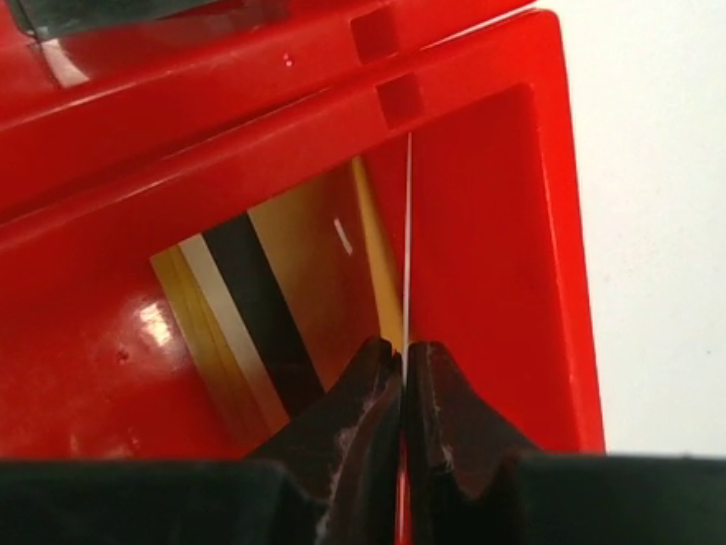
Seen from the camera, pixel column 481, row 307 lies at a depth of 17 cm.
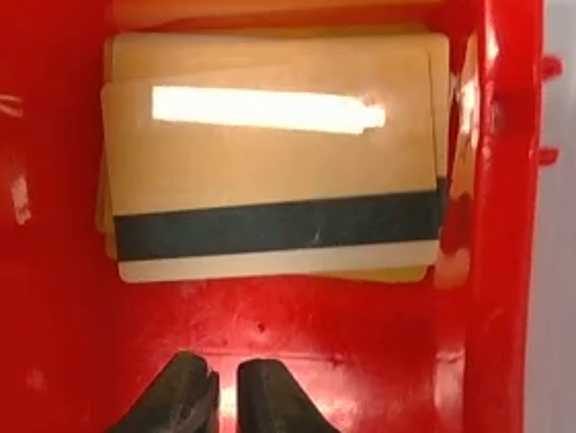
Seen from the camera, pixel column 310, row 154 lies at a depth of 21 cm.
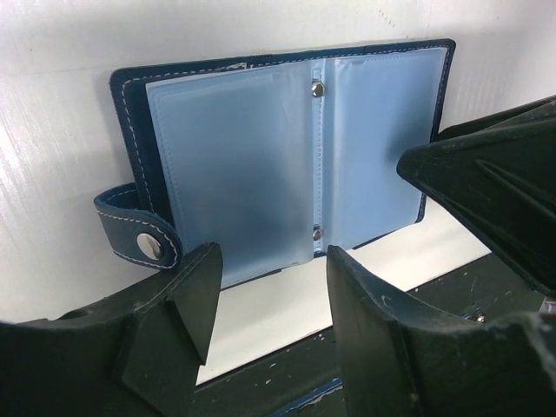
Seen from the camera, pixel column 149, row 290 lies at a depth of 9 cm.
